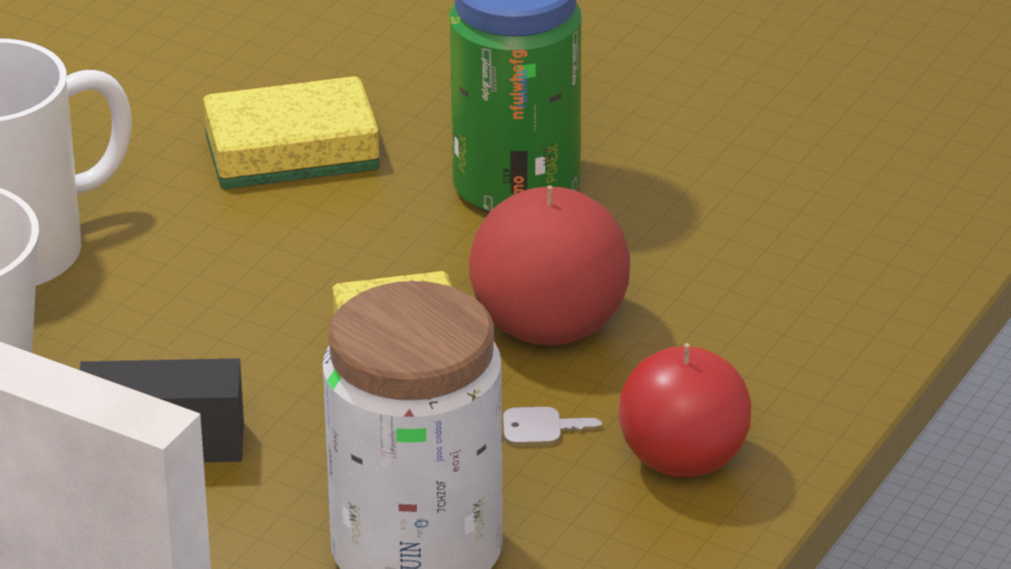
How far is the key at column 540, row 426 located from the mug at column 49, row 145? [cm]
It's about 29 cm.
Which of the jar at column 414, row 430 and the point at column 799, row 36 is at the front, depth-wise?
the jar at column 414, row 430
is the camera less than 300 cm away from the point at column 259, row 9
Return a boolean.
true
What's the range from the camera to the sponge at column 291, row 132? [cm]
Depth: 193 cm.
